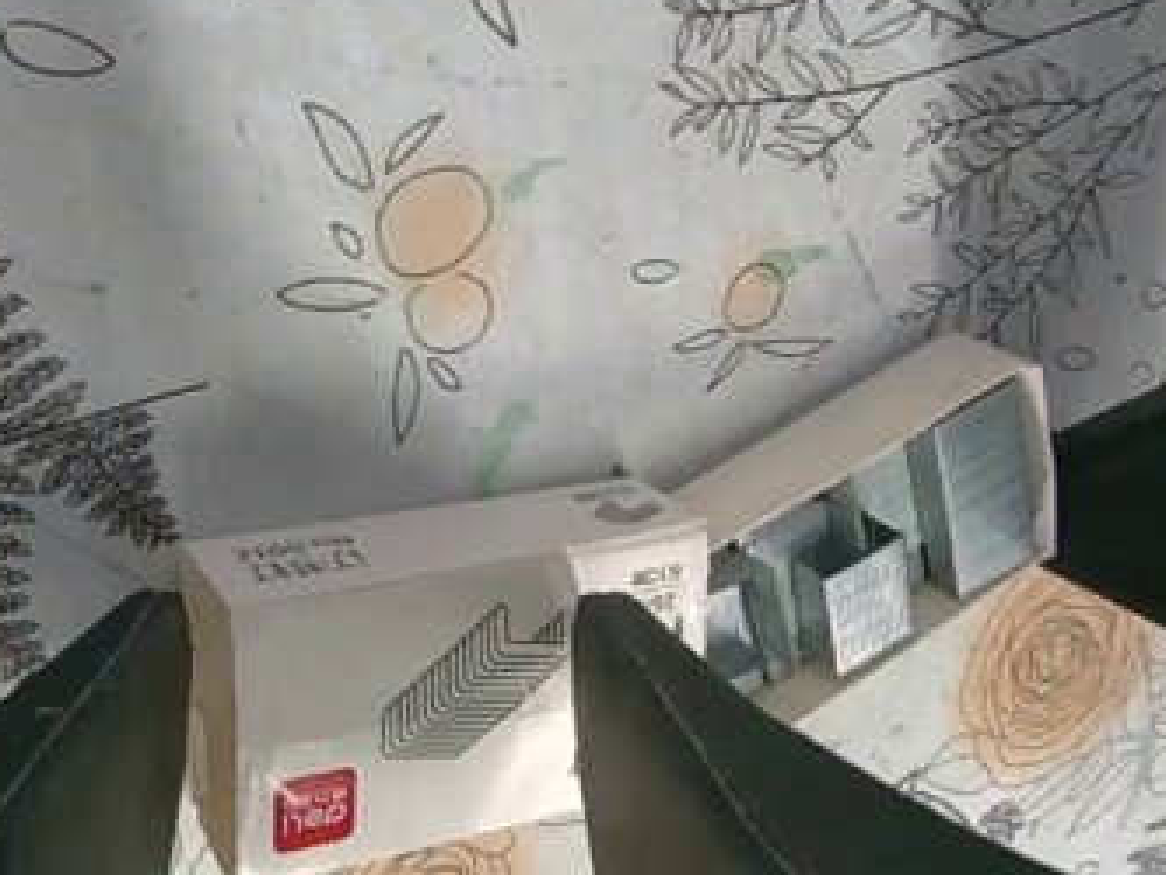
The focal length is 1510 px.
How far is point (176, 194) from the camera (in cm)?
13.8
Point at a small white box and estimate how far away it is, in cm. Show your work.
Location: (383, 624)
Endpoints: (427, 511), (473, 830)
Apparent span = √((473 - 427)² + (830 - 511)²) = 322 px
Real span ≈ 3.3 cm
Distance = focal length × real span / apparent span = 1510 × 3.3 / 322 = 15.5 cm
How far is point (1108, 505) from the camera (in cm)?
18.0
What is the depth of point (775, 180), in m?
0.168
